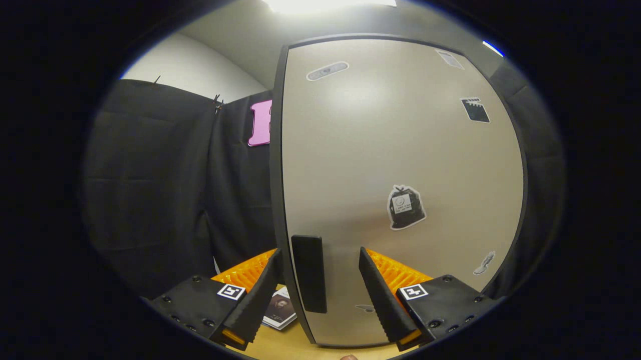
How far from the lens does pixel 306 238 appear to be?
0.488 ft

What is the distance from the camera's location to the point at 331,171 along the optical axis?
17.2 centimetres

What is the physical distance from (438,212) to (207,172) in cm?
108.4

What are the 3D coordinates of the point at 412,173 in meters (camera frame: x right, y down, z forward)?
(0.096, -0.012, 0.148)

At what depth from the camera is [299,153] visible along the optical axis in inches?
7.20

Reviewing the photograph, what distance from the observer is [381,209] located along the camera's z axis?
158 millimetres

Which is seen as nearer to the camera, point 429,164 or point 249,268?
point 249,268

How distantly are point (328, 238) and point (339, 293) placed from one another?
0.101 metres

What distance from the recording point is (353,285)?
0.165m

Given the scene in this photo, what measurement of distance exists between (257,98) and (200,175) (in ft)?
2.283

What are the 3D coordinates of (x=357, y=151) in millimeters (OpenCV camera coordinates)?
(39, -39, 164)

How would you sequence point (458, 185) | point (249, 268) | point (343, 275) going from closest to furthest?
point (249, 268) < point (458, 185) < point (343, 275)

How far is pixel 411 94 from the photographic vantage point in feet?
0.467

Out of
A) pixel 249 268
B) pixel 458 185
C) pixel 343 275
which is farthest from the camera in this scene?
pixel 343 275

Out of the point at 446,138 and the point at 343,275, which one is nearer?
the point at 446,138

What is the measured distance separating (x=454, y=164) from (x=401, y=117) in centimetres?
8.5

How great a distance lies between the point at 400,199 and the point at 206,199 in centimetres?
102.0

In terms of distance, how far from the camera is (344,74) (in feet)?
0.540

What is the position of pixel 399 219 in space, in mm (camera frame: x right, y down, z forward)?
(83, 43, 152)

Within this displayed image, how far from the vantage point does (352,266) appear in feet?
0.545

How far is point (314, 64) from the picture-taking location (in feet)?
0.580

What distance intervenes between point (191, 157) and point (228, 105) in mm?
483
